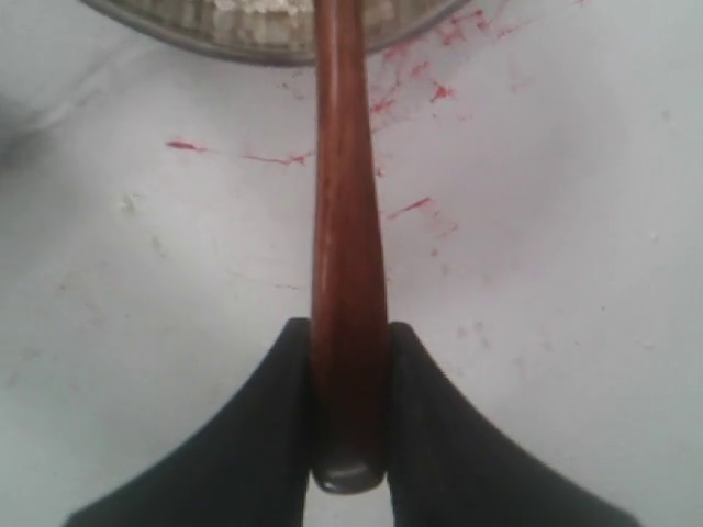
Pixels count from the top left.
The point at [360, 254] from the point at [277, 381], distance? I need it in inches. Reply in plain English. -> Straight-line distance, the point at [360, 254] to the point at [277, 381]: 1.1 inches.
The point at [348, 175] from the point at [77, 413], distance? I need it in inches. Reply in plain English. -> Straight-line distance, the point at [348, 175] to the point at [77, 413]: 6.2 inches.
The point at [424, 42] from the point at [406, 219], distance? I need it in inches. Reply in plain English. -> Straight-line distance, the point at [424, 42] to the point at [406, 219]: 2.6 inches.
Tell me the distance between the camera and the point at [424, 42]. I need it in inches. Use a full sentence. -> Measured from the camera, the point at [424, 42] is 7.8 inches away.
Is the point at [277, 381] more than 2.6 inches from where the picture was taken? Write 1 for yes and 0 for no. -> 1
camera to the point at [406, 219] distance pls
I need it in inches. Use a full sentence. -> Measured from the camera, the point at [406, 219] is 8.6 inches away.
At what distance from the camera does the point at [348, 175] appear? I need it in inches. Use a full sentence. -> The range from the camera to the point at [348, 175] is 4.1 inches.
